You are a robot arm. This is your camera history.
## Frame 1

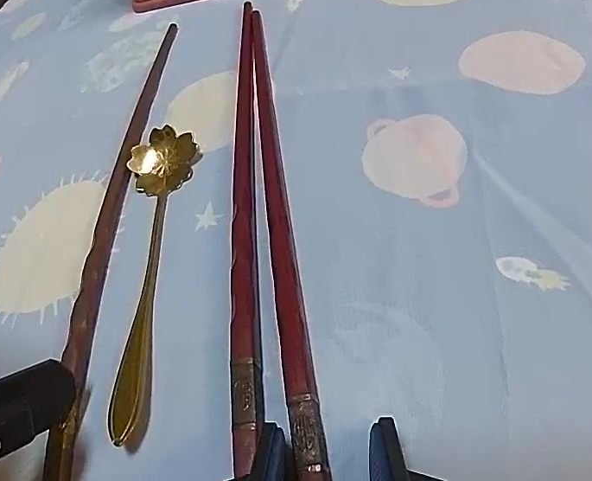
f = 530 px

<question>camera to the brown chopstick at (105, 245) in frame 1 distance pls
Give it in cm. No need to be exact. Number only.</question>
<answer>18</answer>
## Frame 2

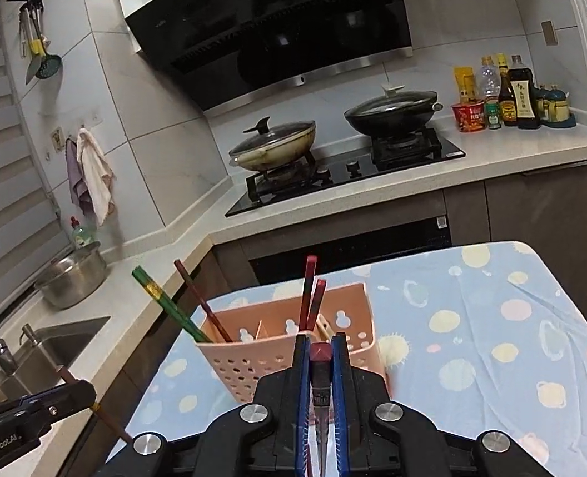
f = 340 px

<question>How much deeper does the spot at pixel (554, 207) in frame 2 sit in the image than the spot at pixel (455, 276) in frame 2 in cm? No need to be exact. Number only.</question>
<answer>26</answer>
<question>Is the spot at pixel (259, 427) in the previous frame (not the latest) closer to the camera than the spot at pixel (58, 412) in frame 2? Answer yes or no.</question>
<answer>Yes</answer>
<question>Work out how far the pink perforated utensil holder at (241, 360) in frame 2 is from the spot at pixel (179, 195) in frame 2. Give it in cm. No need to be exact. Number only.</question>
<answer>93</answer>
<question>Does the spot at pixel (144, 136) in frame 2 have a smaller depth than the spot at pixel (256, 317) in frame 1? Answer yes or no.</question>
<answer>No</answer>
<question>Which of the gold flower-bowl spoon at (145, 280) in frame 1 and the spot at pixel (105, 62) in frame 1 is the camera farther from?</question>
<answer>spot at pixel (105, 62) in frame 1</answer>
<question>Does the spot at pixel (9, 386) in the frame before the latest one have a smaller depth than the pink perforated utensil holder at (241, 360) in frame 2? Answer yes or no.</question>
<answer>Yes</answer>
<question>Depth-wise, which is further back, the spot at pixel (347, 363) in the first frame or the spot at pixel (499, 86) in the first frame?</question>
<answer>spot at pixel (499, 86) in the first frame</answer>
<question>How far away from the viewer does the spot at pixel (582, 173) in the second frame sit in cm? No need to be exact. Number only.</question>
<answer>71</answer>
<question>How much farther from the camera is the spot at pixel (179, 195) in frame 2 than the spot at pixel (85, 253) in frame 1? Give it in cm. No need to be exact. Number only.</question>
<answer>97</answer>
